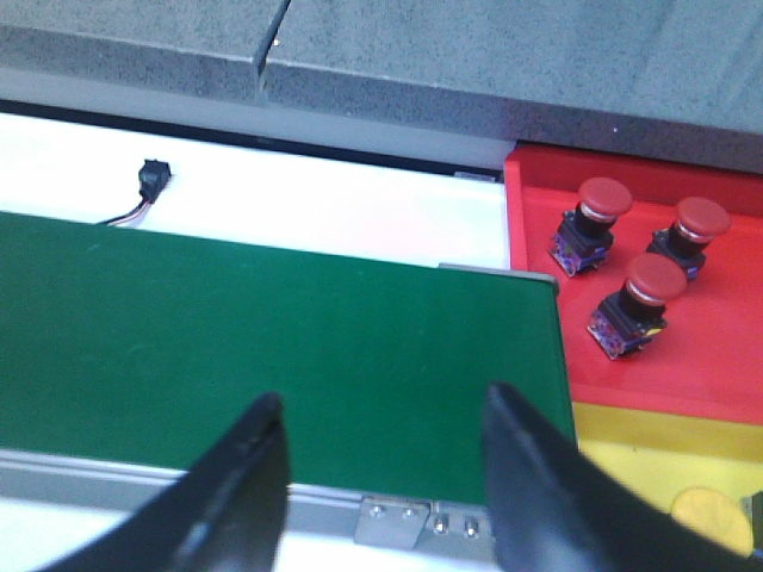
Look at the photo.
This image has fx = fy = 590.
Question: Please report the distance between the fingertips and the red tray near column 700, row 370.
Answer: 38.4 centimetres

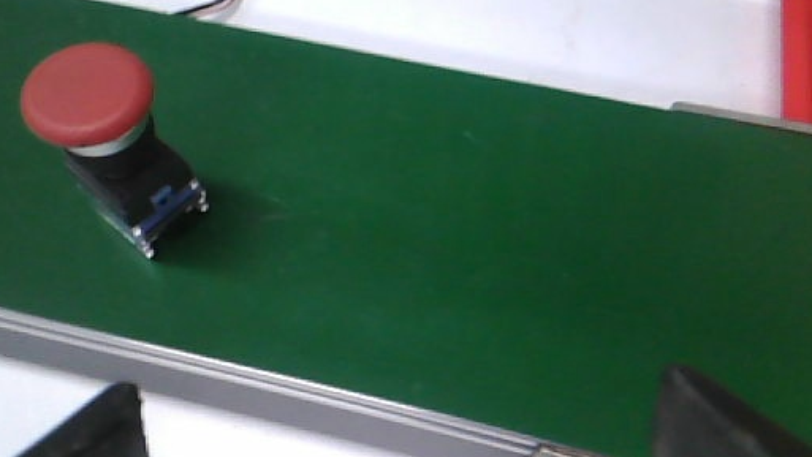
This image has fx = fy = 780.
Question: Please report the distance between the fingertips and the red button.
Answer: 15.6 centimetres

